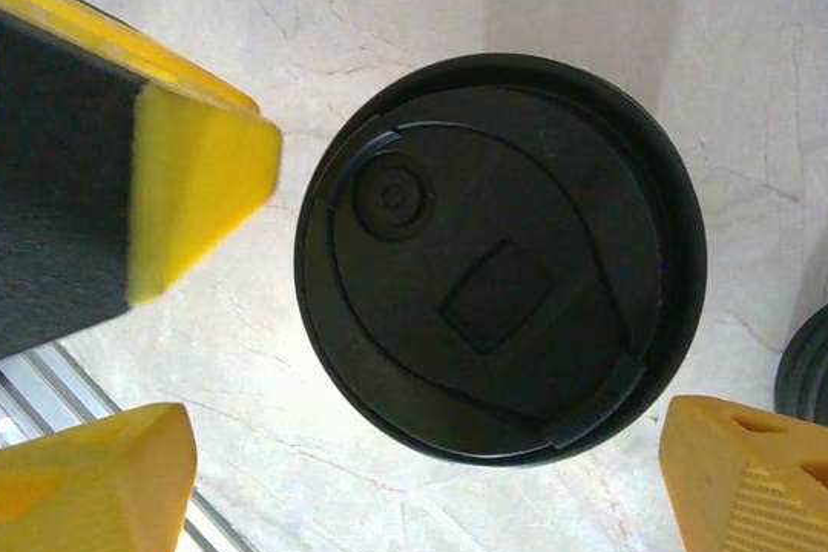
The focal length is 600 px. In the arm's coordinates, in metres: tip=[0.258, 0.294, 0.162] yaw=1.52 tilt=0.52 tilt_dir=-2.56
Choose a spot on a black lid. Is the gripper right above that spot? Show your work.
Black lid: at (500, 275)
Spot straight below the gripper: (467, 382)
Gap right in the image ≈ 0.006 m
Gap up in the image ≈ 0.020 m
Image right, in the arm's axes = (cos(yaw), sin(yaw)) = (cos(1.52), sin(1.52)) = (0.051, 0.999)
Image up, in the arm's axes = (-sin(yaw), cos(yaw)) = (-0.999, 0.051)
Move = gap right · image right + gap up · image up = 0.006 · (0.051, 0.999) + 0.020 · (-0.999, 0.051) = (-0.020, 0.007) m
New position = tip + move = (0.258, 0.294) + (-0.020, 0.007) = (0.238, 0.301) m
Length of the move = √((-0.020)² + 0.007²) = 0.021 m
Lined up (within 0.02 m)? 0.021 ≥ 0.02, so no
